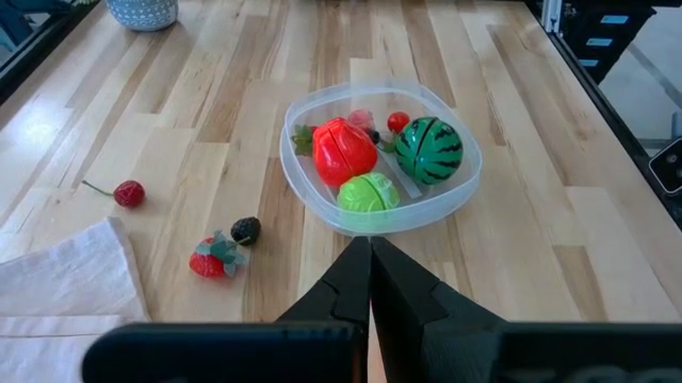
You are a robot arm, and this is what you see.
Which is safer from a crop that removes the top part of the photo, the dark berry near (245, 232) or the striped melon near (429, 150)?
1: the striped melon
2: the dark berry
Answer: 2
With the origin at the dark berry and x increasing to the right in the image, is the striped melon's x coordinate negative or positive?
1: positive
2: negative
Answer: 1
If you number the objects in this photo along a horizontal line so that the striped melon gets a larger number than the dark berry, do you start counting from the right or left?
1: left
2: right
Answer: 1
